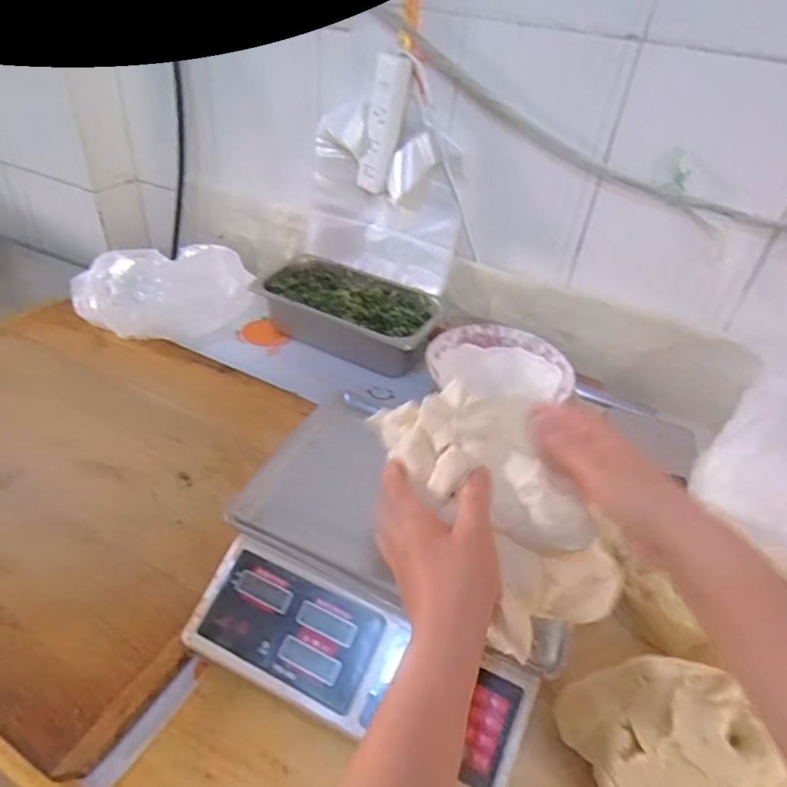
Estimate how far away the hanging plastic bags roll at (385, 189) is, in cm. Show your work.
Edge pixels: (402, 52), (388, 280)
Physical span: about 38.8 cm
Apparent span = sqrt((402 - 388)^2 + (280 - 52)^2) = 228 px
Focal length: about 570 px
Depth = focal length * physical span / apparent span = 570 * 38.8 / 228 = 97.0 cm
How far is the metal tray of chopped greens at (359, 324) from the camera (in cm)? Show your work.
Edge pixels: (256, 284), (426, 346)
Physical span: about 30.9 cm
Apparent span = sqrt((426 - 256)^2 + (346 - 284)^2) = 181 px
Depth = focal length * physical span / apparent span = 570 * 30.9 / 181 = 97.3 cm
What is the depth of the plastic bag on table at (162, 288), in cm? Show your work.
Edge pixels: (69, 292), (255, 279)
Physical span: about 29.8 cm
Apparent span = sqrt((255 - 69)^2 + (292 - 279)^2) = 186 px
Depth = focal length * physical span / apparent span = 570 * 29.8 / 186 = 91.3 cm
